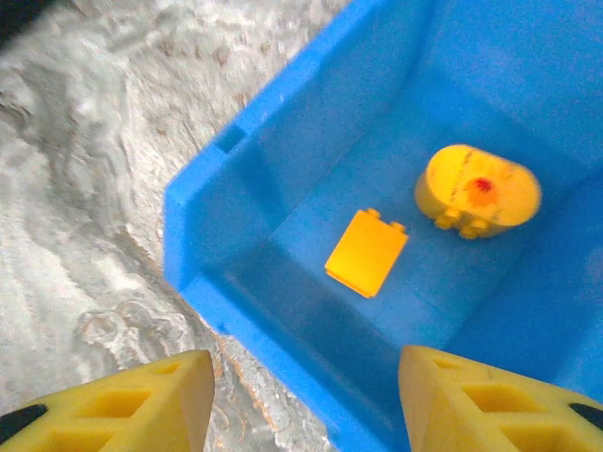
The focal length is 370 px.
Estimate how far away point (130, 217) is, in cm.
25.5
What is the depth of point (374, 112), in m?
0.239
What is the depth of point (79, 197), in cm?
26.1
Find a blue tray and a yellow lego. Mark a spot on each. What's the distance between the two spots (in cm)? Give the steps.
Blue tray: pixel (400, 80), depth ≈ 24.1 cm
Yellow lego: pixel (363, 258), depth ≈ 20.1 cm
Offset across the image ≈ 11.8 cm
Depth offset = 24.1 - 20.1 = 4.0 cm
Distance = √(offset across the image² + depth offset²) = √(11.8² + 4.0²) = 12.5 cm
